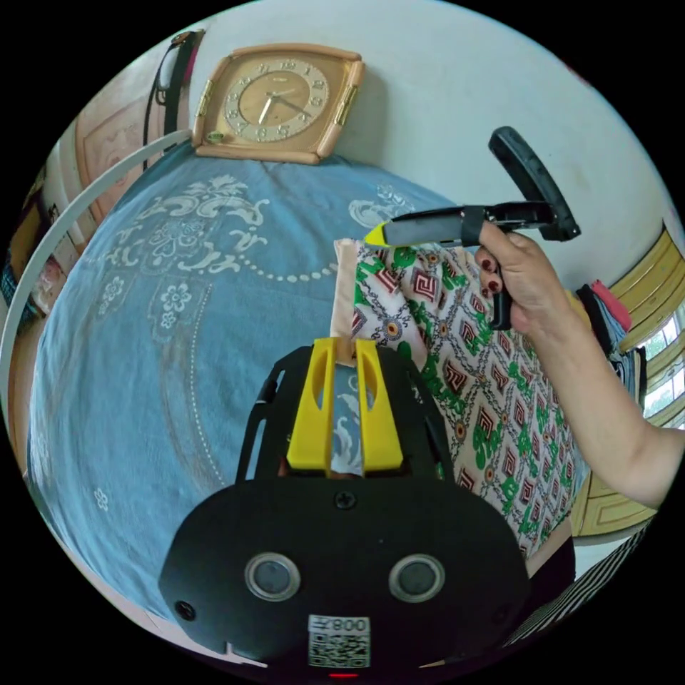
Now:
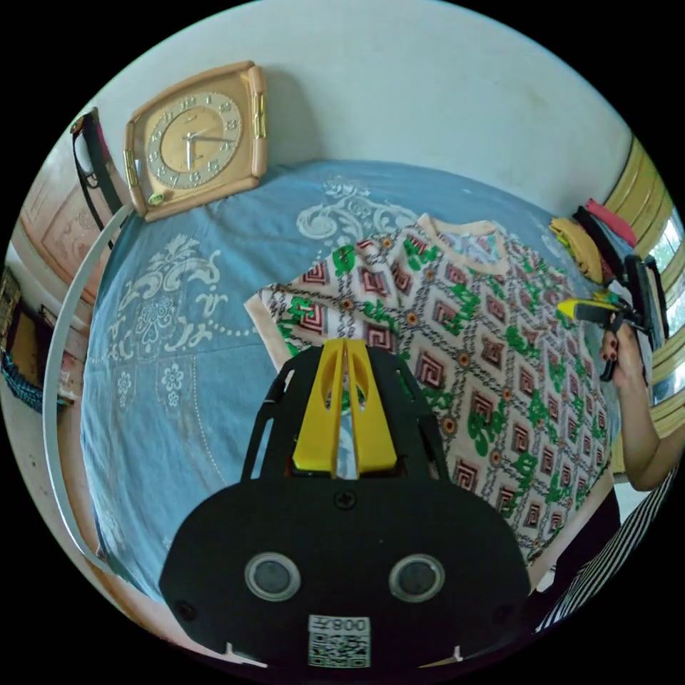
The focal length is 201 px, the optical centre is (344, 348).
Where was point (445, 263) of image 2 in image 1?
[470, 292]
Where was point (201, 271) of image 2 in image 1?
[243, 211]
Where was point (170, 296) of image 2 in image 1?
[201, 221]
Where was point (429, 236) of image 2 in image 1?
[460, 264]
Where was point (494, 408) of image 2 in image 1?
[494, 427]
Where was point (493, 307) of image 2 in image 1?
[502, 341]
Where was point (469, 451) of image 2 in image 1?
[471, 461]
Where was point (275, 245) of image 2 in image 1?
[326, 217]
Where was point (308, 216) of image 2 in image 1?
[360, 206]
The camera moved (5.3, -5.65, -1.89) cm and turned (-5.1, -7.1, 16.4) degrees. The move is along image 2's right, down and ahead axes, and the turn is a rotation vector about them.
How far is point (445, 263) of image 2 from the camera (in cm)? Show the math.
In image 1: (470, 292)
Lens distortion: too large to triangulate
Estimated depth: about 28.9 cm
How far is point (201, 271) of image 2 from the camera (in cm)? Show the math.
In image 1: (243, 211)
Lens distortion: too large to triangulate
Estimated depth: about 25.8 cm
